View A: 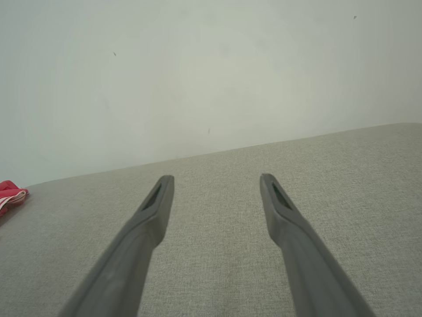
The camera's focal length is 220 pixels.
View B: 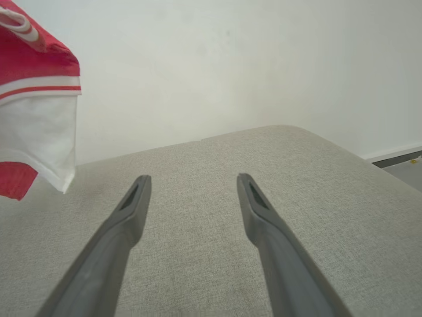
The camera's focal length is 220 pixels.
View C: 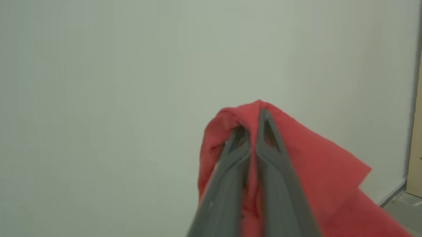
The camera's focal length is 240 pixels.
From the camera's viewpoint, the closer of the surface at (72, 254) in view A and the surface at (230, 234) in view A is the surface at (230, 234) in view A.
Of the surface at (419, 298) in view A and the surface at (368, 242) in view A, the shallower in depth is the surface at (419, 298) in view A.
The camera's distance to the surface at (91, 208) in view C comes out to 42.2 centimeters.
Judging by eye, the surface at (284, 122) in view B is 67.4 centimeters from the camera.
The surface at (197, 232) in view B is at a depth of 22.7 centimeters.
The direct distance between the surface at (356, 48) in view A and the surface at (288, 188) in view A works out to 42.1 centimeters.
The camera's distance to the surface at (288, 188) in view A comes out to 28.6 centimeters.
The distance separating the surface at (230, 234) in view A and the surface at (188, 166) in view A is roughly 21.9 centimeters.
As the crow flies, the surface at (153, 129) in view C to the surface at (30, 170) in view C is 18.4 centimeters.
